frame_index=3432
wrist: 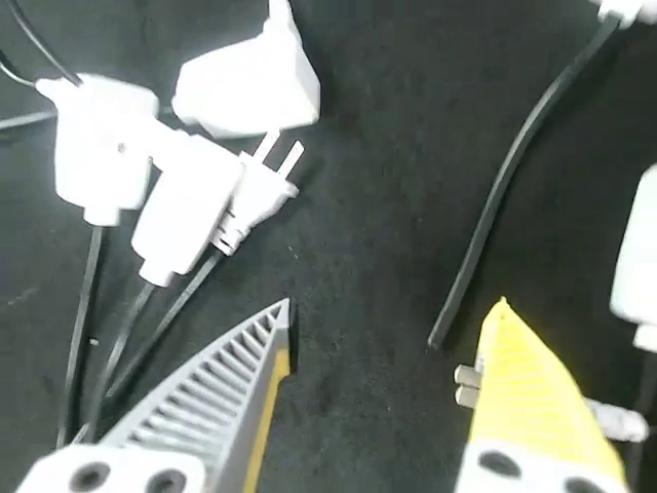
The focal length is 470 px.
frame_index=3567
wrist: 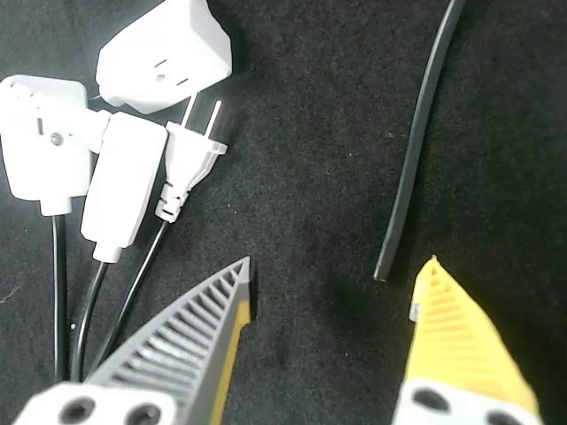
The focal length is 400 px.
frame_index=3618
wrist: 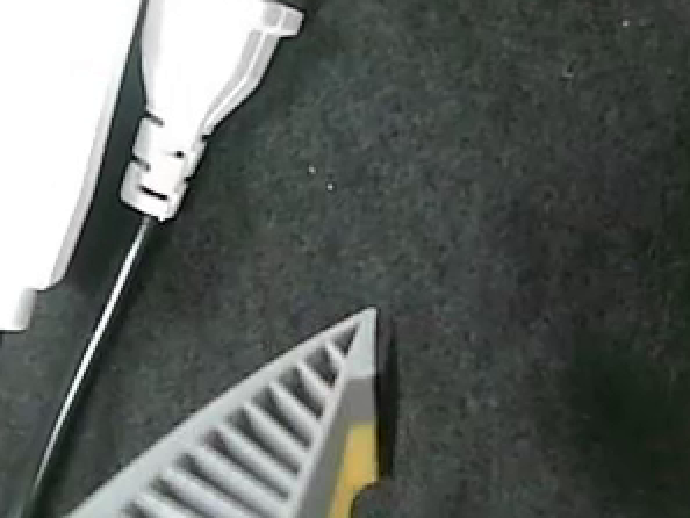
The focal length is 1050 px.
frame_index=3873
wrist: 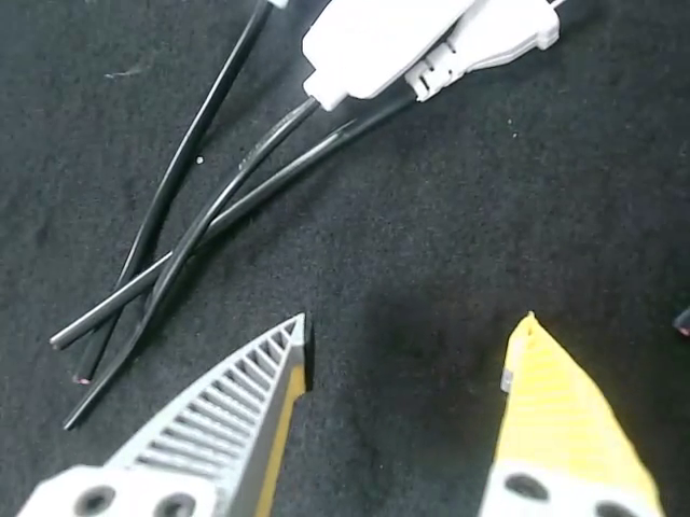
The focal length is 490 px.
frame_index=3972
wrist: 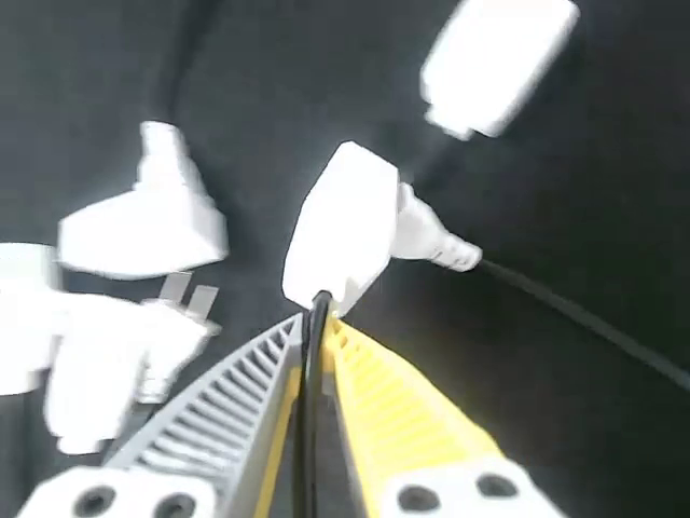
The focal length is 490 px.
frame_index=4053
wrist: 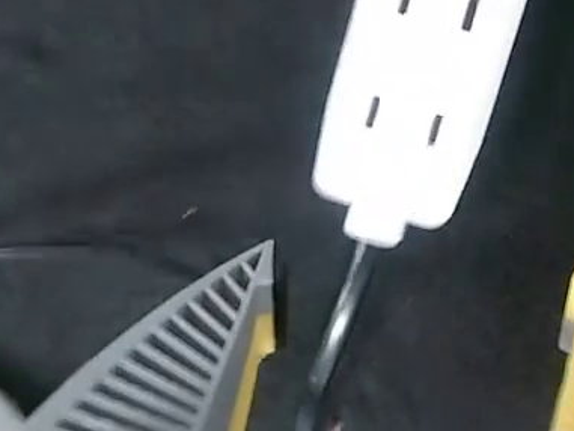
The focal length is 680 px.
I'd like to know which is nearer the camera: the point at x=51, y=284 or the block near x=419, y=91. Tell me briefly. Going with the block near x=419, y=91.
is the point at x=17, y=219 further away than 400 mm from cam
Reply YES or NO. NO
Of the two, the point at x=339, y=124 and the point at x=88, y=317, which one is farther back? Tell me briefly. The point at x=88, y=317, by depth.
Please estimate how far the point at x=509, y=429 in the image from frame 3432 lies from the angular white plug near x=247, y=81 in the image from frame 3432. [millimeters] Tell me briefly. Roughly 144 mm.
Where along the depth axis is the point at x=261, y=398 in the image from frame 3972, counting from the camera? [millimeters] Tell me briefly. About 97 mm from the camera.
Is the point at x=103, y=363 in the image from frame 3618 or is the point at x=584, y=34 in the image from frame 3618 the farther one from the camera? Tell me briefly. The farther one is the point at x=103, y=363 in the image from frame 3618.
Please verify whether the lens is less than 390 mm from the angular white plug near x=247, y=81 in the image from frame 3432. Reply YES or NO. YES
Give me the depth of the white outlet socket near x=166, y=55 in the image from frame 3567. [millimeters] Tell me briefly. I'd say 154 mm.
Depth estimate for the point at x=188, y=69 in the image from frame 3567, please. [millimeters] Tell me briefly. It's 158 mm away.
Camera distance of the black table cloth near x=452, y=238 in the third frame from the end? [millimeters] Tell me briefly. I'd say 139 mm.
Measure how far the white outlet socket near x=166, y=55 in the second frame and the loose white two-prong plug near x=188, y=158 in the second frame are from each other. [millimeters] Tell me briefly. That's roughly 40 mm.
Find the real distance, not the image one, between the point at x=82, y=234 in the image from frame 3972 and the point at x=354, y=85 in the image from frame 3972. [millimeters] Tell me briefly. Looks like 125 mm.
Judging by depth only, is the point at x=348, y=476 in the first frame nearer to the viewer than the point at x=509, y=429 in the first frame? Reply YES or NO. NO
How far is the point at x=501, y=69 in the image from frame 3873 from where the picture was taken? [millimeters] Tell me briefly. Roughly 141 mm from the viewpoint.
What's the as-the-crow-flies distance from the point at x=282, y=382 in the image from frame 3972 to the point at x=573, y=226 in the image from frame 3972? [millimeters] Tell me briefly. Approximately 134 mm.
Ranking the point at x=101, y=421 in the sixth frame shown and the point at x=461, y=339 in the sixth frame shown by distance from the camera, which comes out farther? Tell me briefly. the point at x=461, y=339 in the sixth frame shown
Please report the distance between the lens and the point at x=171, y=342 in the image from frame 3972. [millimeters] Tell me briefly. Roughly 192 mm from the viewpoint.
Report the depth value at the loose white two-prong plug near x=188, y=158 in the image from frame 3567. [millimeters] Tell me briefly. 162 mm from the camera.
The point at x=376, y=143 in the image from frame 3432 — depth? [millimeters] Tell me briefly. About 188 mm from the camera.
